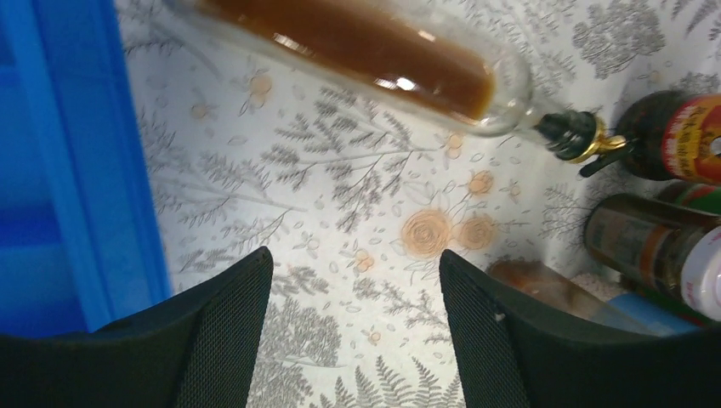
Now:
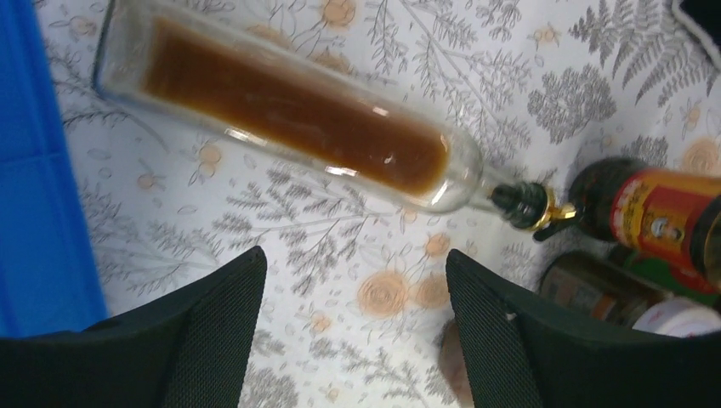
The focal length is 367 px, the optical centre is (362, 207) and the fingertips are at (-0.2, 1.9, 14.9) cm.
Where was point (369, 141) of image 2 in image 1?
[417, 68]
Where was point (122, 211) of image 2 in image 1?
[175, 140]
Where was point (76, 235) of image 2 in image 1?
[134, 163]
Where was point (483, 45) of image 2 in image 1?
out of view
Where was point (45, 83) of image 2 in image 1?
[110, 10]
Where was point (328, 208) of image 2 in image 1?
[373, 142]
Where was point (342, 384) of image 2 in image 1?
[384, 327]
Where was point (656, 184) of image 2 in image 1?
[715, 106]
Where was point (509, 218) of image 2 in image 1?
[555, 148]
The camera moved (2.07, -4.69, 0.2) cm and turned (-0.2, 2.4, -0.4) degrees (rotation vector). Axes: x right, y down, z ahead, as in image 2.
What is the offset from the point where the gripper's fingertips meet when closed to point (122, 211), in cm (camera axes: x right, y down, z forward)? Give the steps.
Same point in image 1: (175, 140)
Lens distortion: small
Without the rotation = (175, 140) rotated by (0.2, -2.4, 0.4) degrees = (156, 136)
Shift in y = 136 − 211 = -75 px
Pixels from centre = 136 − 207 = -71 px
Depth = (focal length × move down − pixels from centre × move ahead) ÷ shift = (367 × (-4.69) − (-71) × 0.2) ÷ (-75) = (-1721.23 − (-14.2)) ÷ (-75) = -1707.03 ÷ (-75) = 22.8 cm
Right of the camera ≈ -15.1 cm
Down from the camera ≈ 0.2 cm
Offset = (right, down, depth) − fingertips = (-15.1, 0.2, 22.8) − (-0.2, 1.9, 14.9) = (-14.9, -1.7, 7.9) cm
Between the fingers? no
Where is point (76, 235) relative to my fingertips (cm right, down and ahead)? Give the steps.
Same point in image 1: (134, 163)
Lens distortion: small
Without the rotation = (134, 163) rotated by (0.2, -2.4, 0.4) degrees = (112, 159)
Shift in y = 159 − 235 = -76 px
Pixels from centre = 159 − 207 = -48 px
Depth = (focal length × move down − pixels from centre × move ahead) ÷ shift = (367 × (-4.69) − (-48) × 0.2) ÷ (-76) = (-1721.23 − (-9.6)) ÷ (-76) = -1711.63 ÷ (-76) = 22.5 cm
Right of the camera ≈ -17.8 cm
Down from the camera ≈ 1.7 cm
Offset = (right, down, depth) − fingertips = (-17.8, 1.7, 22.5) − (-0.2, 1.9, 14.9) = (-17.6, -0.2, 7.6) cm
Between the fingers? no
